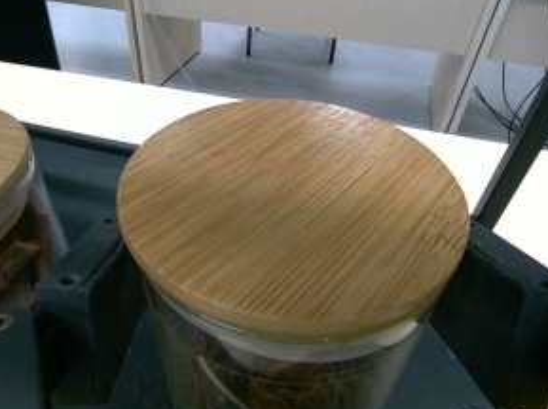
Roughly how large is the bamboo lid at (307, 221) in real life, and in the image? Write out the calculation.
True span ≈ 5.4 cm
Edge pixels: (120, 221), (467, 221)
Apparent span = 467 − 120 = 347 px
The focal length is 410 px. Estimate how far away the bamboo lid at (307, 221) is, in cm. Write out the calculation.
Depth = focal length × true span ÷ apparent span = 410 × 5.4 ÷ 347 = 6.4 cm
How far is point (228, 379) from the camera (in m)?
0.07
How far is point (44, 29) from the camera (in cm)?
121.5
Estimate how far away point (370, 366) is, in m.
0.06
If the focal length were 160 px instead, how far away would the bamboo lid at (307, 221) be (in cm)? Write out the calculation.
Depth = focal length × true span ÷ apparent span = 160 × 5.4 ÷ 347 = 2.5 cm
